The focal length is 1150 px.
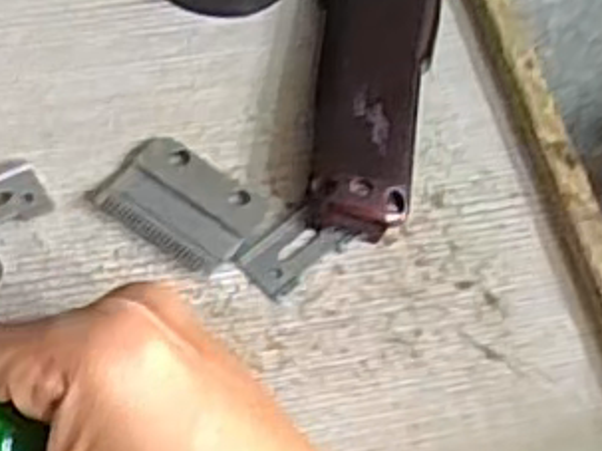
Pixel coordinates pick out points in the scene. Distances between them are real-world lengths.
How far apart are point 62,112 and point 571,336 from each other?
0.182m

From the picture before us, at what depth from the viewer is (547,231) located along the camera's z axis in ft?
1.273

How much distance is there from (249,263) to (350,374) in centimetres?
4.8

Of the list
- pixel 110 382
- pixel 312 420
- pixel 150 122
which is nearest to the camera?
pixel 110 382

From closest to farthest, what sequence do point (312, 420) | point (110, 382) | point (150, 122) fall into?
point (110, 382), point (312, 420), point (150, 122)

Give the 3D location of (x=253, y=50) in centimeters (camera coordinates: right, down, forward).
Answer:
(-1.7, -6.1, 41.1)

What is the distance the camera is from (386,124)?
14.95 inches

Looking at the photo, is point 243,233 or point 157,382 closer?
point 157,382

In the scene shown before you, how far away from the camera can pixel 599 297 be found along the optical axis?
374 mm

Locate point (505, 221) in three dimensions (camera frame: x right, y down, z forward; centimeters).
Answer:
(6.7, -0.1, 38.8)

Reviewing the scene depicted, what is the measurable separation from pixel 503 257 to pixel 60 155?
14.9 centimetres

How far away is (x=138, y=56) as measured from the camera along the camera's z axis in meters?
0.404

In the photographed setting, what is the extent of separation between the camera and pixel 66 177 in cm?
37.4

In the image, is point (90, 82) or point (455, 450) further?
point (90, 82)

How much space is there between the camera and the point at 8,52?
1.306ft

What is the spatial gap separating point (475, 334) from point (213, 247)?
3.44 inches

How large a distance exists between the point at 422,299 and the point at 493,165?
0.057 metres

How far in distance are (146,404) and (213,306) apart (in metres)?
0.104

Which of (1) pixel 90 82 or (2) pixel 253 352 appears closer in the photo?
(2) pixel 253 352

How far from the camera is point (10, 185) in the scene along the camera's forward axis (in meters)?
0.368

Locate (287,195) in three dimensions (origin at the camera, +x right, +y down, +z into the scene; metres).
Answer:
(-0.005, -0.010, 0.381)

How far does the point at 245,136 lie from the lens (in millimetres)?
393

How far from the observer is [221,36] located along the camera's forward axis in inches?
16.23
